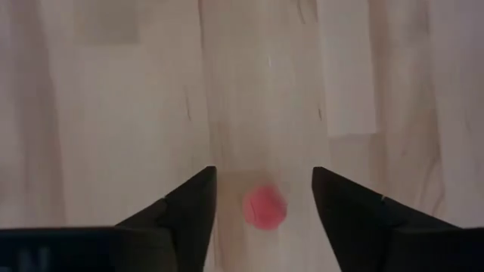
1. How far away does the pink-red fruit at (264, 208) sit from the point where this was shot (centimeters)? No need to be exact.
17 centimeters
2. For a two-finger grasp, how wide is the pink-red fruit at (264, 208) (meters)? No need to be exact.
0.03 meters
